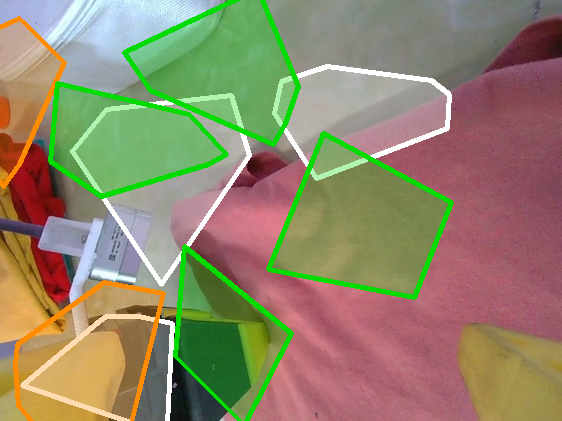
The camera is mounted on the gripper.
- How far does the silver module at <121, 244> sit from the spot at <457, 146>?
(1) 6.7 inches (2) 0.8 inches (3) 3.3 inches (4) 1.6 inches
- 1
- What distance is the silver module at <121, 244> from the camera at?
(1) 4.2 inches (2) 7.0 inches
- 2
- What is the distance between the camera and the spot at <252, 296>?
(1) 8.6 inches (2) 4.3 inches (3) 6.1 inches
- 1
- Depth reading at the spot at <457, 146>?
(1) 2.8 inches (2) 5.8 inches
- 2
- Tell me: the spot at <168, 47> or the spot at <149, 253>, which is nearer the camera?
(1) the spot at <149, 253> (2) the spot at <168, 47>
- 2
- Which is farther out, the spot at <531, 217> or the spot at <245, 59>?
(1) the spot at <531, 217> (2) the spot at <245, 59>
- 2
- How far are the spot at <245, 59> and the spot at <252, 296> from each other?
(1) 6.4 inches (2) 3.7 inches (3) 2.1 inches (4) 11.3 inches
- 1
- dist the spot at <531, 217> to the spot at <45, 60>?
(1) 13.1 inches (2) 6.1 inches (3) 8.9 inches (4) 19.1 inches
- 1
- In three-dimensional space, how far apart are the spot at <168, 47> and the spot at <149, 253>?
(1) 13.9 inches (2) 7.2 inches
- 2
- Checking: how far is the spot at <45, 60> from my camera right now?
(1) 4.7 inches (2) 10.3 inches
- 2
